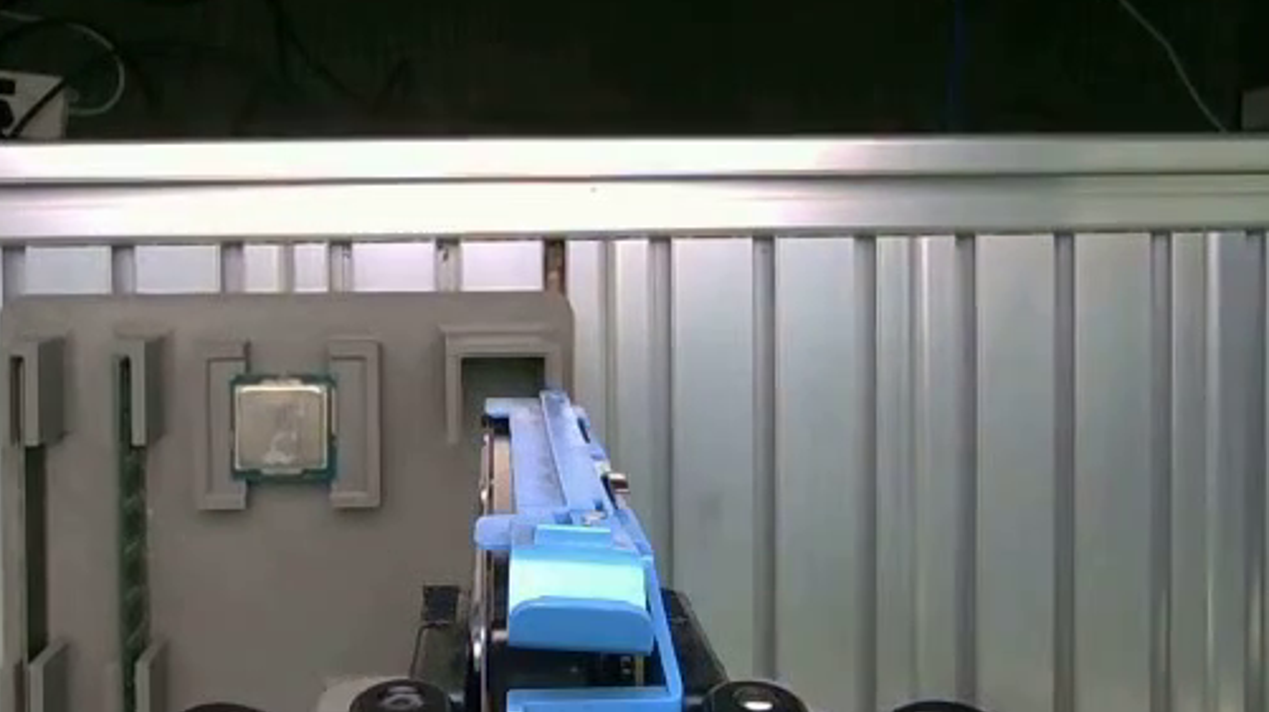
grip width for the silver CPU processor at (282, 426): 34 mm.
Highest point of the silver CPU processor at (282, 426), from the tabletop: 22 mm.
